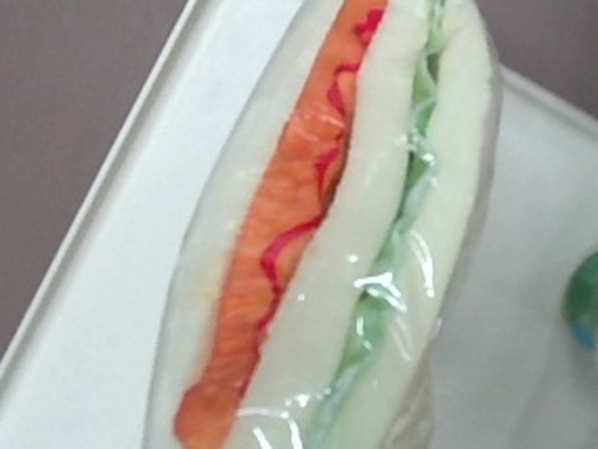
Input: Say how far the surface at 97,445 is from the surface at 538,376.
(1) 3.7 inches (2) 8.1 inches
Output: 2
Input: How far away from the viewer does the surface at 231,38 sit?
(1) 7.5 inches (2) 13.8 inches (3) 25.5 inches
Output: 2
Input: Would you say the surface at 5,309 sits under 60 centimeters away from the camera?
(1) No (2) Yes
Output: 2
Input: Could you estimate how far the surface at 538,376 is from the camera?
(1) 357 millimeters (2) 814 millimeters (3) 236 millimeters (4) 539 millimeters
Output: 1
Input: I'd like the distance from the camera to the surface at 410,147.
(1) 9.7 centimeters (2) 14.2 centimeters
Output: 2
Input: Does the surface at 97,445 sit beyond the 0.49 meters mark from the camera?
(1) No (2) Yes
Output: 1
